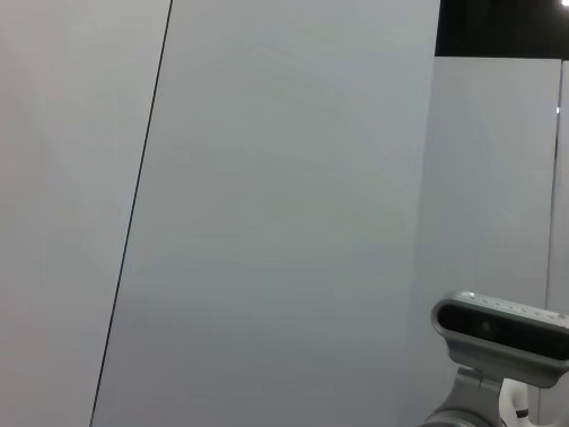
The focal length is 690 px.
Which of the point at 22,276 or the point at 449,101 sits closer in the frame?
the point at 22,276

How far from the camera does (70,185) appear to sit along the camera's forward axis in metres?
0.761

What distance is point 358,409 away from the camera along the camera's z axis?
88.0cm

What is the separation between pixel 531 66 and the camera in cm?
153.6

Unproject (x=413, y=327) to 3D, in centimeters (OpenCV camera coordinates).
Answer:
(26.7, 23.6, 143.9)

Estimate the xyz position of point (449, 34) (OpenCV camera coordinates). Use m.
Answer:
(0.901, -0.979, 3.855)

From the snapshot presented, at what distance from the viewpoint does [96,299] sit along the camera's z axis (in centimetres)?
83.6

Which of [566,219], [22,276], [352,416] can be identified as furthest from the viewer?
[566,219]

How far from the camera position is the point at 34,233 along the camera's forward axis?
2.294 ft

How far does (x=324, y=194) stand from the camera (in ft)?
3.081

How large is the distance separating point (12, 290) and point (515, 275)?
1.057 metres

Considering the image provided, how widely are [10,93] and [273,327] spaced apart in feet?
1.446

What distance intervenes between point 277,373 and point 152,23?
50.0cm

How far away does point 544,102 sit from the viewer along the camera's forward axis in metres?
1.504

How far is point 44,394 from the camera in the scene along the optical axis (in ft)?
2.421

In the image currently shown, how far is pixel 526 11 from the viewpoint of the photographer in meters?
3.678

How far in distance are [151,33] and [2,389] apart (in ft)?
1.664

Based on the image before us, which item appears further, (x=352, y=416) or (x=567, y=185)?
(x=567, y=185)

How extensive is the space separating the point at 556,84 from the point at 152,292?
40.75 inches

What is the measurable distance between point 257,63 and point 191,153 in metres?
0.163

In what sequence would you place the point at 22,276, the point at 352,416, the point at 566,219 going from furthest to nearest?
the point at 566,219
the point at 352,416
the point at 22,276

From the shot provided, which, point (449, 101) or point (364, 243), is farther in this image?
point (449, 101)

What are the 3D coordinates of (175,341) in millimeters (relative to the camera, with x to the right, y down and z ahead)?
(-143, 168, 893)
